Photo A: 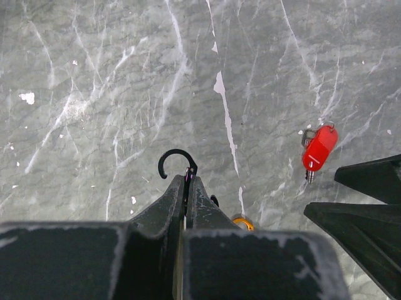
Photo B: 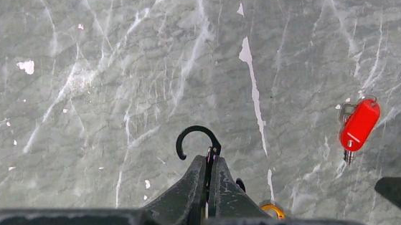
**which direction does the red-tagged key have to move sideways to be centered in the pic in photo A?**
Left

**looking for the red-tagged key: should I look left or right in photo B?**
Right

